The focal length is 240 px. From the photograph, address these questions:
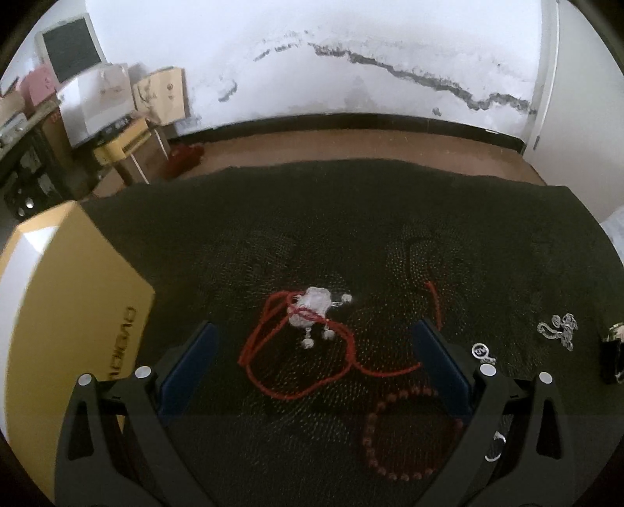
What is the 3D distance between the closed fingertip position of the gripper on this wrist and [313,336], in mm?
22

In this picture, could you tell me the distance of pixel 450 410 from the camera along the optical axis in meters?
0.062

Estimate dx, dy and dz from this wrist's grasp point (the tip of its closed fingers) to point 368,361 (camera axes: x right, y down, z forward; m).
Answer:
(0.034, 0.031, 0.001)

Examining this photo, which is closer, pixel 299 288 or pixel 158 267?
pixel 299 288

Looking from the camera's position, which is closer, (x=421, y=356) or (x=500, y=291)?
(x=421, y=356)

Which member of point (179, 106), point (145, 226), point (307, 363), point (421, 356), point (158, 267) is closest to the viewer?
point (421, 356)

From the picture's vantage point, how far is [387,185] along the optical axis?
0.748 ft

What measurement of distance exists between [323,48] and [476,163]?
3.356 ft

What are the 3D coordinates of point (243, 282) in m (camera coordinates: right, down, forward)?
(-0.052, 0.022, 0.173)

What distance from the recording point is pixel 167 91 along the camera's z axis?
92.3 cm

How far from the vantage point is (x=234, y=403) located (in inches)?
4.70

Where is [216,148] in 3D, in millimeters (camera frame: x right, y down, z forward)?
(-597, -649, 1291)

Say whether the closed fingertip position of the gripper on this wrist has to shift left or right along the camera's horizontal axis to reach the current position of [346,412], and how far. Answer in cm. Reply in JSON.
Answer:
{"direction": "right", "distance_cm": 1.9}

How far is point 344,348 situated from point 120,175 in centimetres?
132.2

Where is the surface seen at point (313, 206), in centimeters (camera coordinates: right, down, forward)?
(0.0, -4.3, 21.6)

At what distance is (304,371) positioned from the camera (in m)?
0.131

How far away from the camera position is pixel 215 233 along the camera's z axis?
0.206 meters

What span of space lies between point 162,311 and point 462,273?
0.239 metres

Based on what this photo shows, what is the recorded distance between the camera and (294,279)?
17.1cm

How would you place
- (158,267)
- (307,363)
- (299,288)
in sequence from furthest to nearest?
(158,267) > (299,288) > (307,363)

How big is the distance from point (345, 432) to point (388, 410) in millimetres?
28

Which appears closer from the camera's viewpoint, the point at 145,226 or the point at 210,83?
the point at 145,226

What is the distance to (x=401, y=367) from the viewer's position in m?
0.126

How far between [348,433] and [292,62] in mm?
1406

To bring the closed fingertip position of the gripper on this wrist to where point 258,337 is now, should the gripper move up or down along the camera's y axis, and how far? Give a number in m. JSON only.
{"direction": "down", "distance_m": 0.020}

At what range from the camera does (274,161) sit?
1107 millimetres

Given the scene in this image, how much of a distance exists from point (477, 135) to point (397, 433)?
170.0 cm
